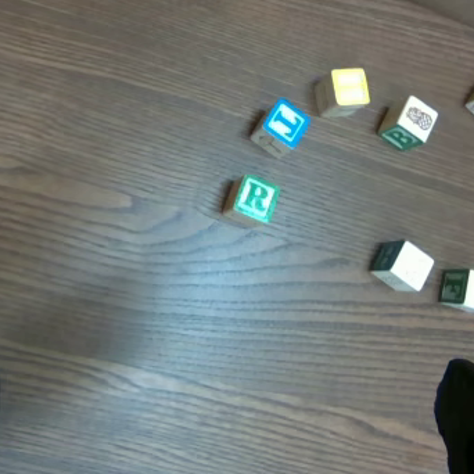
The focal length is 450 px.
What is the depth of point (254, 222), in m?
0.341
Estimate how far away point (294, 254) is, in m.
0.369
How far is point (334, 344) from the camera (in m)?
0.367
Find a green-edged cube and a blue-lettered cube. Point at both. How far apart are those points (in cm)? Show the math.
Green-edged cube: at (254, 194), depth ≈ 33.4 cm
Blue-lettered cube: at (277, 133), depth ≈ 34.3 cm
Gap in the image plane ≈ 5.1 cm
Depth gap = 34.3 - 33.4 = 0.9 cm
Distance = √(gap in the image plane² + depth gap²) = √(5.1² + 0.9²) = 5.2 cm
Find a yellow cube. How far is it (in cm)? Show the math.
Position in the image: (343, 86)
Opposite edges: (315, 95), (367, 90)
Size in pixels = √((367 - 315)² + (95 - 90)²) = 52 px
Real size ≈ 4.2 cm
Distance from the camera = focal length × real size / size in pixels = 450 × 4.2 / 52 = 36.3 cm
